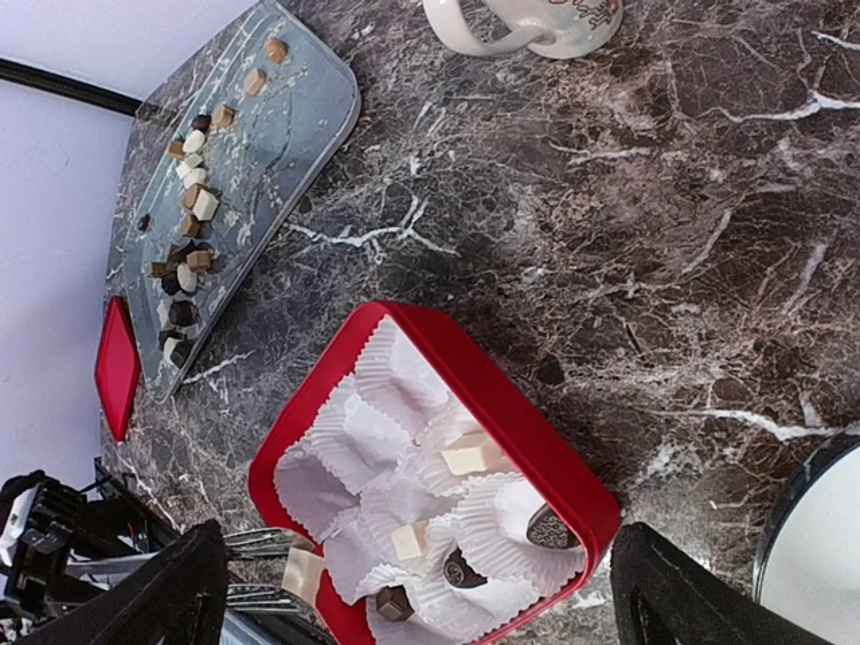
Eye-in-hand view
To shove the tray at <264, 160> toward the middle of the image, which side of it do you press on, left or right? left
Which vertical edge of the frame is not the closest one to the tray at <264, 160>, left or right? right
